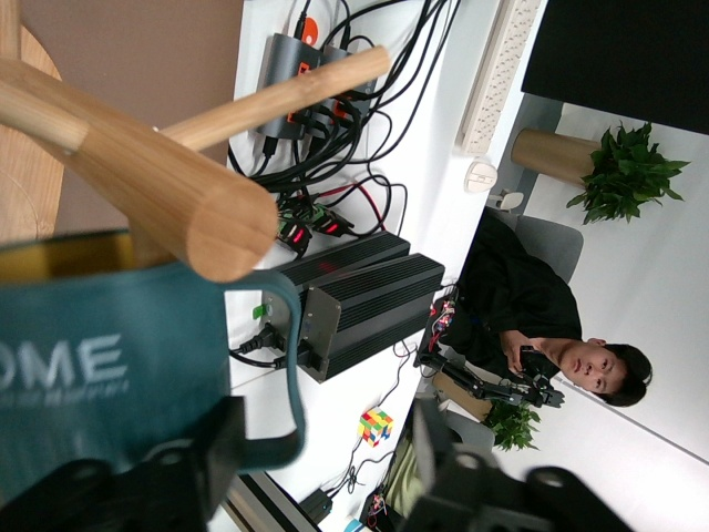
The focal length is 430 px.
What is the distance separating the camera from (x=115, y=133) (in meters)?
0.114

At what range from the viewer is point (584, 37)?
49.0 centimetres

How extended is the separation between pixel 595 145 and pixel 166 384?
2.906 metres

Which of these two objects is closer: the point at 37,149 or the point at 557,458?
the point at 37,149

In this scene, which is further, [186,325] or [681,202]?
[681,202]

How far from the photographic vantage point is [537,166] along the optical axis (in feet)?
9.005

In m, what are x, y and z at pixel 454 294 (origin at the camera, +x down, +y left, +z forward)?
(0.059, -0.241, 1.072)

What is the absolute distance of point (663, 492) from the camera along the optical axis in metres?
2.760

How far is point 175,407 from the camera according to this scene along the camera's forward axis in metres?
0.124

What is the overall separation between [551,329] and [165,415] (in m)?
1.563

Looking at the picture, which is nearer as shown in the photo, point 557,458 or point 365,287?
point 365,287

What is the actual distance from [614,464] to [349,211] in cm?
322.0

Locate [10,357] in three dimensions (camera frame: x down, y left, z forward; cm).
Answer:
(2.0, 7.9, 9.7)

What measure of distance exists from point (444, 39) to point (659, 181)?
2.310 meters

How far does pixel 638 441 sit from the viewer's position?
9.176 feet

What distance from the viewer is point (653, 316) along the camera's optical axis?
2.624 metres

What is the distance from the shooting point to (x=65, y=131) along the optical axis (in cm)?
11.4

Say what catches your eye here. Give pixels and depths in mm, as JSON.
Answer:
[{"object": "cup", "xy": [99, 366], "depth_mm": 105}, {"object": "thin peg", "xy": [277, 99], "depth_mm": 140}]
